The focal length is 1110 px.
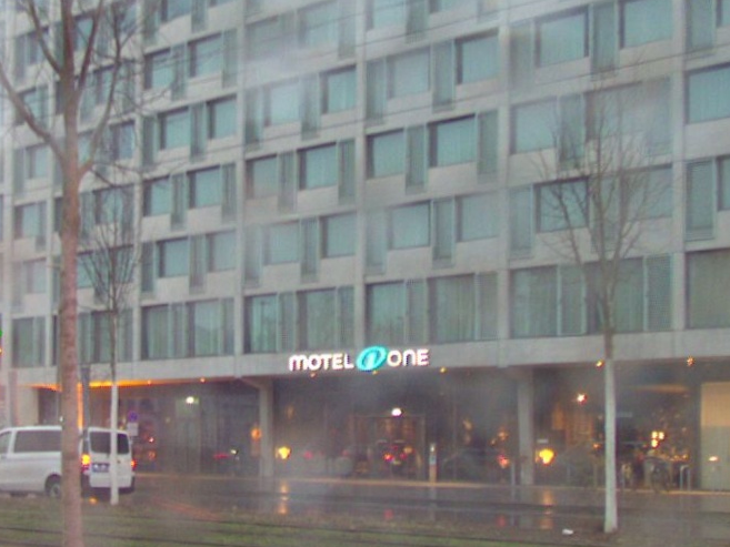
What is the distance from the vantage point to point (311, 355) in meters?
44.0

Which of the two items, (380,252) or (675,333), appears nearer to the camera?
(675,333)

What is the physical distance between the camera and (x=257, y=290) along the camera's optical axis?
45.8 meters

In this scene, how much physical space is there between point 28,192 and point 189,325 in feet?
40.9

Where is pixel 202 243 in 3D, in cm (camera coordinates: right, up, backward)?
(-698, 131, -4766)

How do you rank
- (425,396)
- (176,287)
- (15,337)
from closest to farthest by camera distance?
(425,396) < (176,287) < (15,337)

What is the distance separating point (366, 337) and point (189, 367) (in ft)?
27.9

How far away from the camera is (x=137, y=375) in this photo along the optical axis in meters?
48.6

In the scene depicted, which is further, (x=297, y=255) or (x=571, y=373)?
(x=297, y=255)

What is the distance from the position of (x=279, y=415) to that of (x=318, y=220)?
8.65 metres

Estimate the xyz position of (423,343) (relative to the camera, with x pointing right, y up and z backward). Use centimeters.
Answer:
(203, -253, -4196)

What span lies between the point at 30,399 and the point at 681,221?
32.6 metres

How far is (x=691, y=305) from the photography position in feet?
124

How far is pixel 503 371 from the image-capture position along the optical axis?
132 feet

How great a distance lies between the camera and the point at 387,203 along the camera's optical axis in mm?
43276

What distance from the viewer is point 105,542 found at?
13174 millimetres

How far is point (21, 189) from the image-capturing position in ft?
177

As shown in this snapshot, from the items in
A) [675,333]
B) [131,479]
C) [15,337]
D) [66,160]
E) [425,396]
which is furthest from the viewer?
[15,337]

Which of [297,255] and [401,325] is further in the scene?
[297,255]

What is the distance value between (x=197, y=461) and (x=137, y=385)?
4332mm

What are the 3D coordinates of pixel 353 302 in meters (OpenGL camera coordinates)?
(-0.54, -1.10, -43.36)

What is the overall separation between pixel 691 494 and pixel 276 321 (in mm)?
16684

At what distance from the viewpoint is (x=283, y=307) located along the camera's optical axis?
1784 inches
